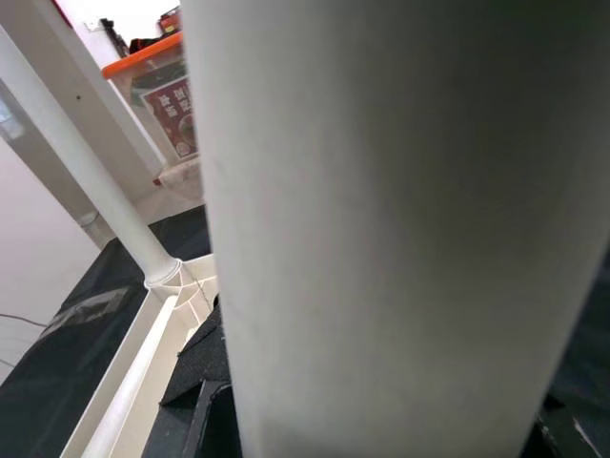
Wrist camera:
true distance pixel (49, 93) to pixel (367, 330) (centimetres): 45.3
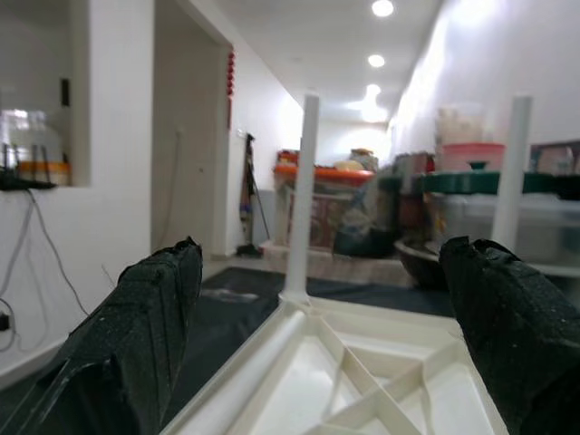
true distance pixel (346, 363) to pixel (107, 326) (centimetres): 46.3
